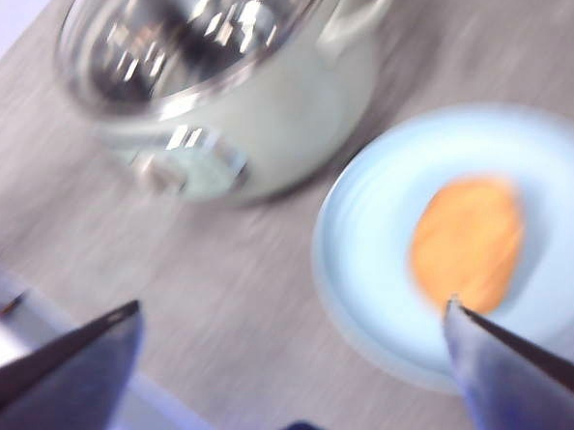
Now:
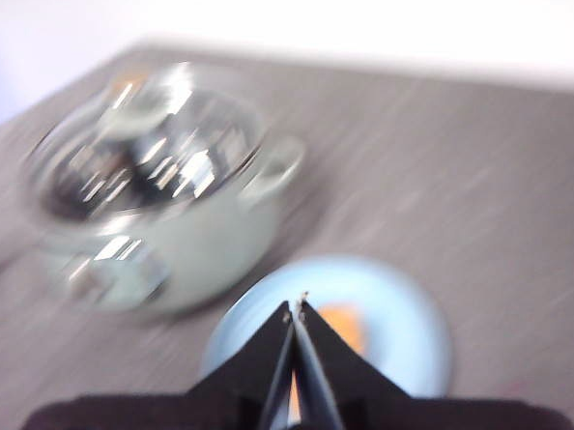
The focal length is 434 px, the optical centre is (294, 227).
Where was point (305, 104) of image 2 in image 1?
out of view
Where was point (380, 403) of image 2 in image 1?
on the gripper
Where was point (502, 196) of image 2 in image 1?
out of view
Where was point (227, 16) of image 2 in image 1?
out of view
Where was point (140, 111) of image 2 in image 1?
out of view
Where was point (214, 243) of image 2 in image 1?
[296, 115]
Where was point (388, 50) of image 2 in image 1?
out of view
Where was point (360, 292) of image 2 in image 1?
[500, 153]
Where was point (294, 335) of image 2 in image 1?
on the gripper
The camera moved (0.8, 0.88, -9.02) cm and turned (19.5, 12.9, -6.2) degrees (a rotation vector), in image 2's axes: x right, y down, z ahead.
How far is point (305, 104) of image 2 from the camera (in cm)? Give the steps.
Same point in image 1: out of view, so can't triangulate
Estimated depth ≈ 72.1 cm
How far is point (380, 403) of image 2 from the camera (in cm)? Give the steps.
Same point in image 1: it moves with the camera, so can't triangulate
Estimated depth ≈ 5.7 cm
